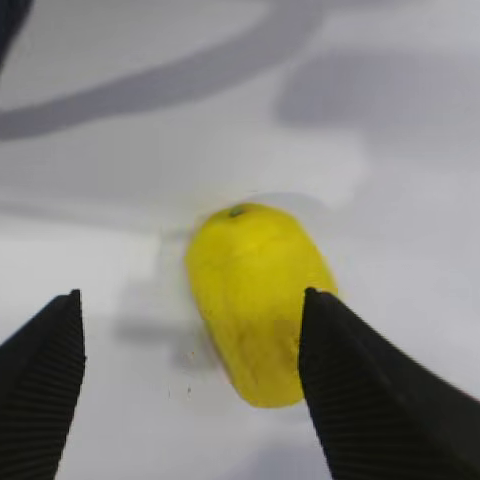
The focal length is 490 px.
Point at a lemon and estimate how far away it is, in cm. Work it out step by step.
Pixel: (252, 260)
Opposite edges: (209, 329), (330, 274)
Apparent size = √((330 - 209)² + (329 - 274)²) = 133 px
True size ≈ 4.2 cm
Distance from the camera = focal length × true size / apparent size = 490 × 4.2 / 133 = 15.5 cm
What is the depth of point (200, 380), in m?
0.192
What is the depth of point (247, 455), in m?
0.201
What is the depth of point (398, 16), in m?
0.207
